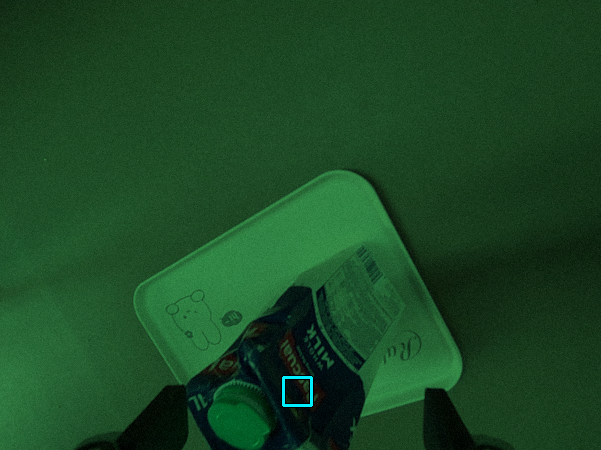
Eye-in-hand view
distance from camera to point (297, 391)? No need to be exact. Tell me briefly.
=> 22cm from the camera.
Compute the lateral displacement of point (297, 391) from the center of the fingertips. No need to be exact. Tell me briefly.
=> 1cm to the left, more or less.
